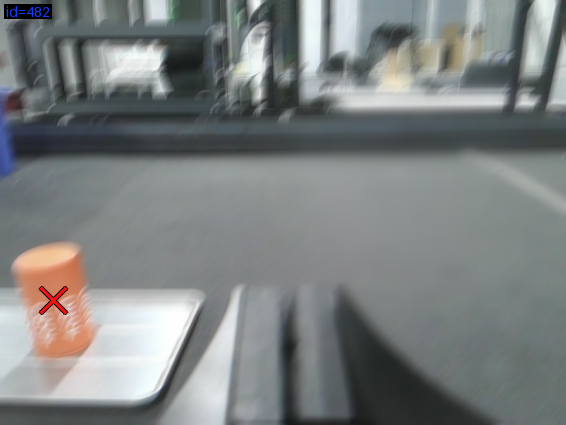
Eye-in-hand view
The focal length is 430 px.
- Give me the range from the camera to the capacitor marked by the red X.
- approximately 33.7 centimeters
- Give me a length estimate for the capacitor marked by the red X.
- approximately 9.2 centimeters
